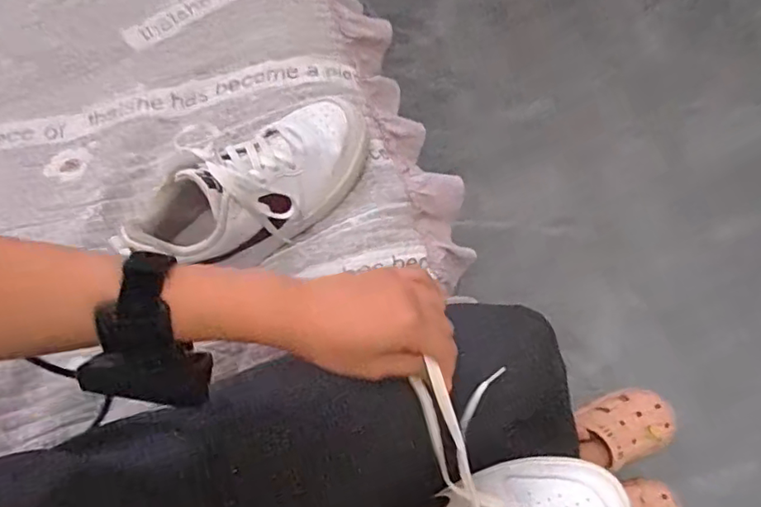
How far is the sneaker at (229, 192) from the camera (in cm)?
52.7
